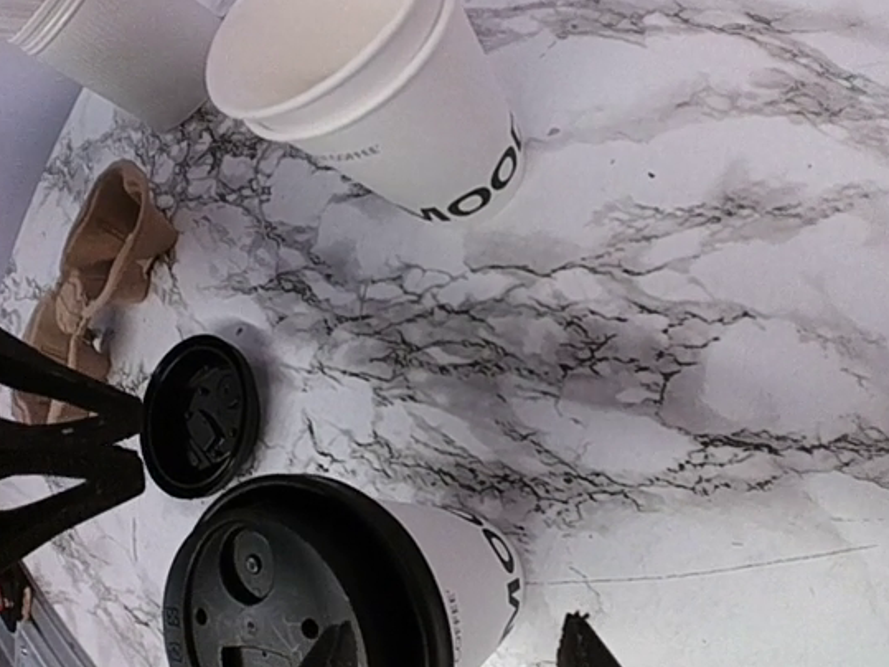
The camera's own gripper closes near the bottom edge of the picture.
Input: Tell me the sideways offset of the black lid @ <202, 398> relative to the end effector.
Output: 144 mm left, roughly.
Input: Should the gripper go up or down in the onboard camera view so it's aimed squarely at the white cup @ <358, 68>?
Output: It's up.
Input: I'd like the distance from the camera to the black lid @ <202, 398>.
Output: The black lid @ <202, 398> sits about 310 mm away.
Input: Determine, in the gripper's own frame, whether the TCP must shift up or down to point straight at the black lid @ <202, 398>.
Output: In the gripper's own frame, the vertical direction toward the black lid @ <202, 398> is down.
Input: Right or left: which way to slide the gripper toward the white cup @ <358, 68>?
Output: The answer is left.
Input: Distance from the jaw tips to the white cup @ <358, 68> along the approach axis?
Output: I'd say 98 mm.
